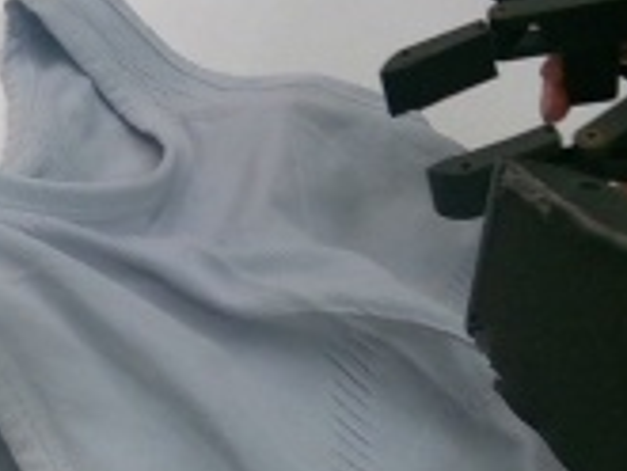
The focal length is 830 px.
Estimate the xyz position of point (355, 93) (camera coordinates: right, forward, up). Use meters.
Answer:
(0.017, 0.404, 0.066)

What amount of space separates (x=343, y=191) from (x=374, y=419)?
11.0 cm

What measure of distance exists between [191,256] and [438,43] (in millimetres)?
115

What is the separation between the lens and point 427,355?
31.0 cm

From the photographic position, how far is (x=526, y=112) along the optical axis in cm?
49.9

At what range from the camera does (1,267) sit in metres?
0.244

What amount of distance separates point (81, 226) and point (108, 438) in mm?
83

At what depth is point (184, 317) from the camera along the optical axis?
11.04 inches

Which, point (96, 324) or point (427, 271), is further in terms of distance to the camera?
point (427, 271)

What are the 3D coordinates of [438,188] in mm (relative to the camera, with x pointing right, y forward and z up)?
(38, 278, 15)

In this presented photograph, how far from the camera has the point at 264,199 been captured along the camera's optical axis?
0.343m

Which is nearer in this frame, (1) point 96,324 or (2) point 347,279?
(1) point 96,324

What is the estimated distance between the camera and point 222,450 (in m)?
0.259

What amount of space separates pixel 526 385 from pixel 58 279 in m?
0.179

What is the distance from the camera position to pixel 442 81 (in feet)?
1.033

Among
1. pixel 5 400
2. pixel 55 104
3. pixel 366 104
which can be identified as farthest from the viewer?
pixel 366 104

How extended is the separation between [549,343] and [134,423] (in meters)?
0.174

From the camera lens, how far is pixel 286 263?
1.030 feet

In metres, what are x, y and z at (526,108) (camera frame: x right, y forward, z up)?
(0.116, 0.503, 0.071)

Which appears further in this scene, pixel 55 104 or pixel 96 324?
pixel 55 104

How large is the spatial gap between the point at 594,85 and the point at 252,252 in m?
0.139

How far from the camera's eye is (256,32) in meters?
0.452

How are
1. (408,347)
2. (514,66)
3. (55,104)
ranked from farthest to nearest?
(514,66) → (55,104) → (408,347)
